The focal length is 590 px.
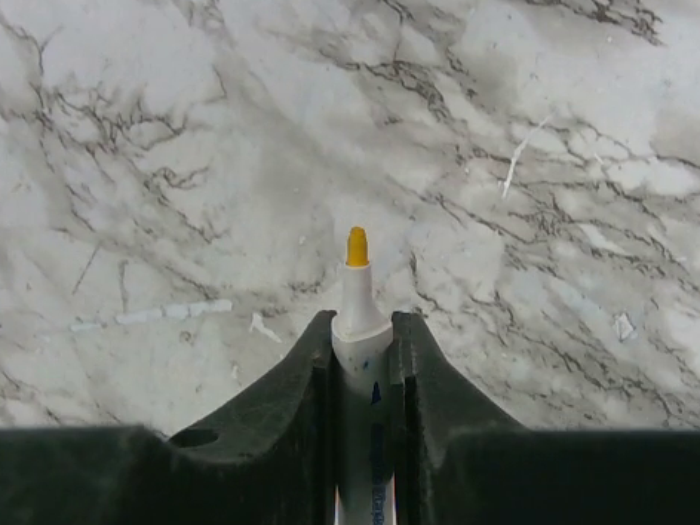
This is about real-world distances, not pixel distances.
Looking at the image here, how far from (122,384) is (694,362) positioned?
0.852ft

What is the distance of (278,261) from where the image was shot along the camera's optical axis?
0.896 ft

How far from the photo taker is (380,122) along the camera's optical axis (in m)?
0.259

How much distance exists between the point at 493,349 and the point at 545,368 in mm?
23

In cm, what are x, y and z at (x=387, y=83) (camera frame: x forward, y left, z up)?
(25.8, -1.7, 8.0)

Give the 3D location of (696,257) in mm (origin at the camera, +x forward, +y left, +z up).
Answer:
(220, -137, 2)

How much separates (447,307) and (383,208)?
0.052 metres

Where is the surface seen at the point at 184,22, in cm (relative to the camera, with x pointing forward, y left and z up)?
(28.9, 8.1, 11.7)

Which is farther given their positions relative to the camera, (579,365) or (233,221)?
(233,221)

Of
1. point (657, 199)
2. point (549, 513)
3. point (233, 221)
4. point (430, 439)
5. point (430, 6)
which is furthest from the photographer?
point (233, 221)

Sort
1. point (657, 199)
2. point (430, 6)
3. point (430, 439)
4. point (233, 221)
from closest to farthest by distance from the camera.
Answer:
point (430, 439)
point (657, 199)
point (430, 6)
point (233, 221)

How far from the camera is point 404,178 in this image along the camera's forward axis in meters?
0.256

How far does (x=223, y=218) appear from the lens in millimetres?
281

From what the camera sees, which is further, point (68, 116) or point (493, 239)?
point (68, 116)

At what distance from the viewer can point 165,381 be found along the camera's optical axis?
0.290m

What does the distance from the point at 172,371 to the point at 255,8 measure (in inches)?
7.00

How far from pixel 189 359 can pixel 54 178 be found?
0.119 metres

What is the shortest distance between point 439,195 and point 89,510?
0.750 feet

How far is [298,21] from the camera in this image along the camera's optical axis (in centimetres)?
27.1

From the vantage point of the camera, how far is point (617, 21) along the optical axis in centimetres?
22.9

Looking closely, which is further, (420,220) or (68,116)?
(68,116)

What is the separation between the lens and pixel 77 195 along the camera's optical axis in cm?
30.6

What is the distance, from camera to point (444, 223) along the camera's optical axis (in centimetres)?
25.0
